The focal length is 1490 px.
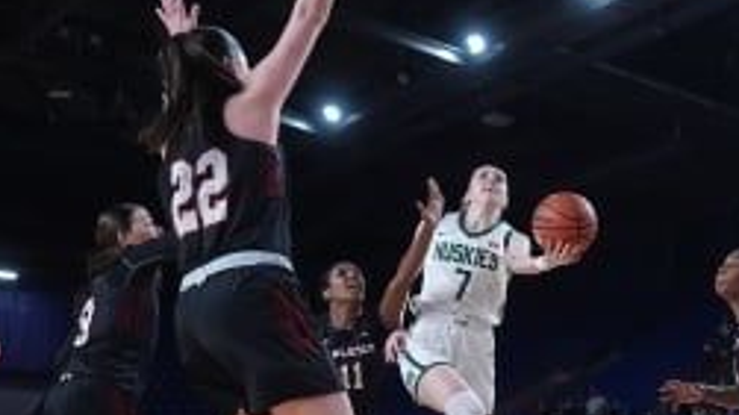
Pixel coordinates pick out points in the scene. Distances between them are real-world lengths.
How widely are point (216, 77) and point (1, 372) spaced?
30285mm

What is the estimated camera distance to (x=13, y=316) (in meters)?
33.8

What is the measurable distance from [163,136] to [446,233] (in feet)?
10.0

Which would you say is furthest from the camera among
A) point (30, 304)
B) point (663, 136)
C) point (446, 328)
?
point (30, 304)

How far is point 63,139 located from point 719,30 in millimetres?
11194

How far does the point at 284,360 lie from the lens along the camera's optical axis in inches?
169

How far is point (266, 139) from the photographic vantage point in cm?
457

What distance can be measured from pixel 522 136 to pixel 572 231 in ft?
59.2

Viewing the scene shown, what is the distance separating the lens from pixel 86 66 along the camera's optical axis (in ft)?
71.5

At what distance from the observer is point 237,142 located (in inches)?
179

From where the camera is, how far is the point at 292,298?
4395 millimetres

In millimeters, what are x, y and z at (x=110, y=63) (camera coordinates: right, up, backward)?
(-3761, 2087, -22002)

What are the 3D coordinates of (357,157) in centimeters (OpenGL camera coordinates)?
(-19, 80, -2422)

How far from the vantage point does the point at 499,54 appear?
1937cm

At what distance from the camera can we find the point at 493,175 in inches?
292

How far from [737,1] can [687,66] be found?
3665 millimetres

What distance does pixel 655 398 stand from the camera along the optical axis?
23.9 m

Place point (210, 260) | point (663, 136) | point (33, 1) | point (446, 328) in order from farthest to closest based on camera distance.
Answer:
point (663, 136), point (33, 1), point (446, 328), point (210, 260)

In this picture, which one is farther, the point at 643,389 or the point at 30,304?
the point at 30,304

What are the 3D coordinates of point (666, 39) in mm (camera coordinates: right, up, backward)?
(4310, 2427, -21695)

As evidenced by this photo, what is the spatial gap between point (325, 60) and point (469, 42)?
13.7 feet

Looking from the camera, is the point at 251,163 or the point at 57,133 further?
the point at 57,133
